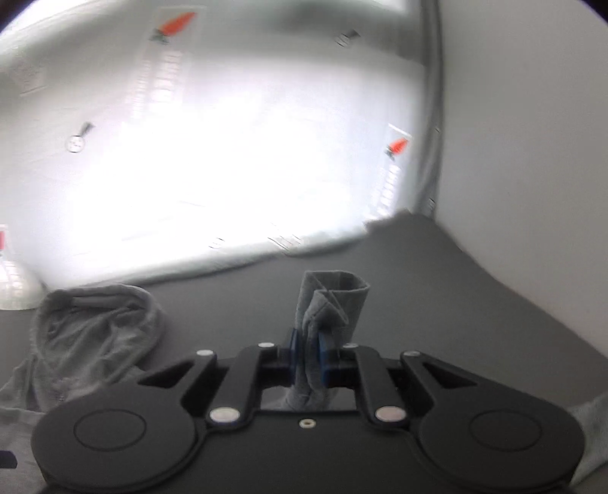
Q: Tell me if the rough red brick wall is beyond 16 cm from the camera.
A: I can't answer that: there isn't a rough red brick wall in the photo.
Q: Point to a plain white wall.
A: <532, 151>
